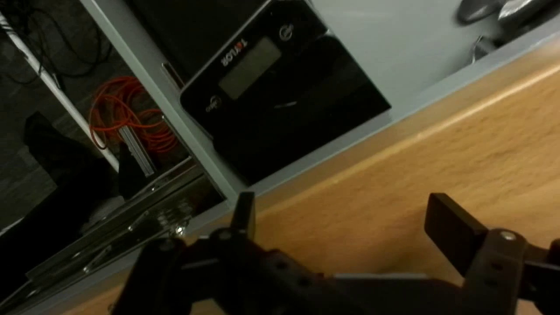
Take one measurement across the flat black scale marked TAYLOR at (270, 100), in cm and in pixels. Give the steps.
Real size ≈ 15.1 cm
Edge pixels: (213, 146), (342, 45)
Size in pixels = √((342 - 213)² + (146 - 45)²) = 164 px
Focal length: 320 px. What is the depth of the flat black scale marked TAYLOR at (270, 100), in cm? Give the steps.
Distance = focal length · real size / size in pixels = 320 · 15.1 / 164 = 29.5 cm
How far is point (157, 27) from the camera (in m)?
0.294
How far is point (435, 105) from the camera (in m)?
0.190
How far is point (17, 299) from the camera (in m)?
0.538
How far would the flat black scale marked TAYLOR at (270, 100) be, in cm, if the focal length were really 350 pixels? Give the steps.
Distance = focal length · real size / size in pixels = 350 · 15.1 / 164 = 32.2 cm
